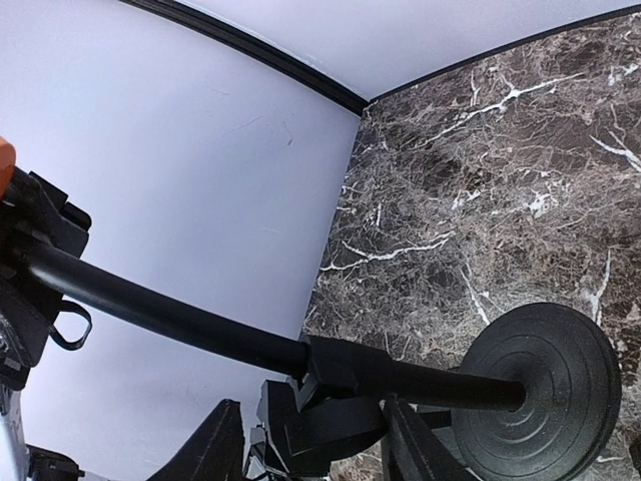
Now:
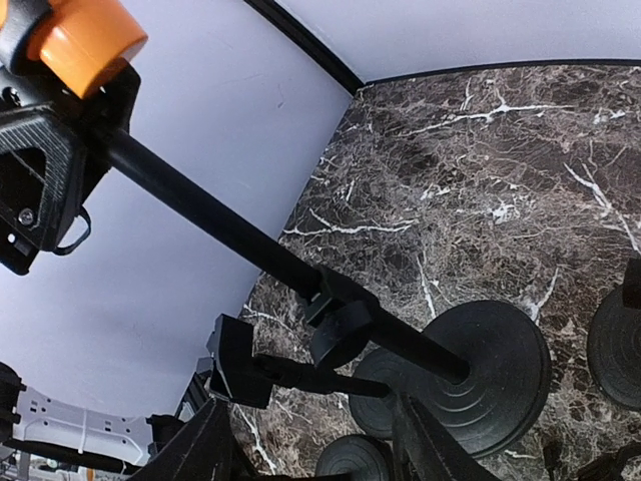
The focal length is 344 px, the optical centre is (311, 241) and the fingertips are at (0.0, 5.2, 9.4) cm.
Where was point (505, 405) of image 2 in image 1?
[572, 428]
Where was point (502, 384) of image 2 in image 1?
[565, 404]
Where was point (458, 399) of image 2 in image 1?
[517, 428]
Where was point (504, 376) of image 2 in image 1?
[565, 395]
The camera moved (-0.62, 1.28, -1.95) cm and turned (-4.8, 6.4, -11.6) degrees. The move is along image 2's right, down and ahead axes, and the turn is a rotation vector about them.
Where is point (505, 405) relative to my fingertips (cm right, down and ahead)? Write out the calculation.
Same point in image 1: (572, 428)
Lens distortion: too large to triangulate
Depth ≈ 16.6 cm
Right of the camera ≈ 11.6 cm
Down from the camera ≈ 9.8 cm
From the fingertips = (right, down, depth) − fingertips = (11.6, 9.8, 16.6) − (0.0, 5.2, 9.4) = (11.6, 4.6, 7.2) cm
Between the fingers? no
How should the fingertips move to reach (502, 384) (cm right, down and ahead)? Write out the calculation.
Same point in image 1: (565, 404)
Lens distortion: too large to triangulate
Depth ≈ 17.4 cm
Right of the camera ≈ 11.6 cm
Down from the camera ≈ 8.7 cm
From the fingertips = (right, down, depth) − fingertips = (11.6, 8.7, 17.4) − (0.0, 5.2, 9.4) = (11.6, 3.5, 8.0) cm
Between the fingers? no
